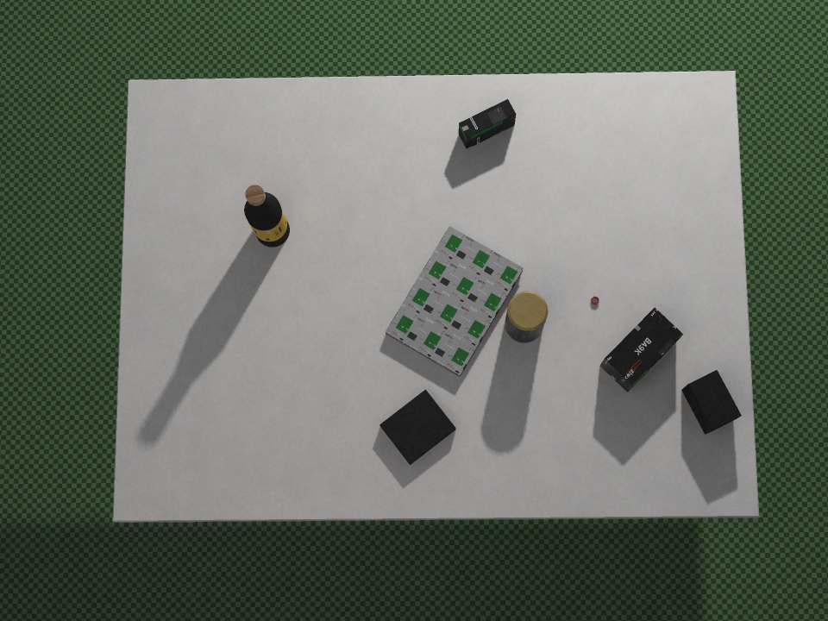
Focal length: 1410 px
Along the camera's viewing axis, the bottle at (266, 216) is 2.30 m out.
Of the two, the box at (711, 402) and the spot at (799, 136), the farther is the spot at (799, 136).
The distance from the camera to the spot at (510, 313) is 2.30 m.
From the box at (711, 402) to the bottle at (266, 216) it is 0.79 m.
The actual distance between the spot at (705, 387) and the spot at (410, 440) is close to 0.50 m.
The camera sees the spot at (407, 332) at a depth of 2.40 m.
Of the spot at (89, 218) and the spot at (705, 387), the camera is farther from the spot at (89, 218).
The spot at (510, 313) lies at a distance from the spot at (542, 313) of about 0.05 m.
